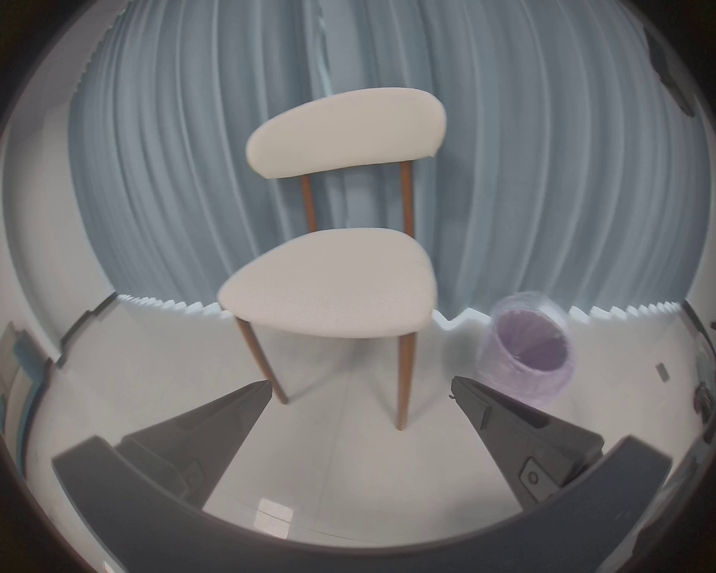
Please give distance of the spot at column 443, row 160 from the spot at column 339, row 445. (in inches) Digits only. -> 34.3
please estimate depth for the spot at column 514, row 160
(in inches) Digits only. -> 15.6
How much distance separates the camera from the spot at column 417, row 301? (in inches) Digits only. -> 9.7
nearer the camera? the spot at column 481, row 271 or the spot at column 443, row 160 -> spot at column 443, row 160
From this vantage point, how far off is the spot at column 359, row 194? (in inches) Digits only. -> 21.6
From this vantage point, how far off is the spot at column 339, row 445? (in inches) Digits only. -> 17.3
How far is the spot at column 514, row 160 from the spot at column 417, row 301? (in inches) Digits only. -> 21.8
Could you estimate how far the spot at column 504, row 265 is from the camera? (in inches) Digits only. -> 22.1
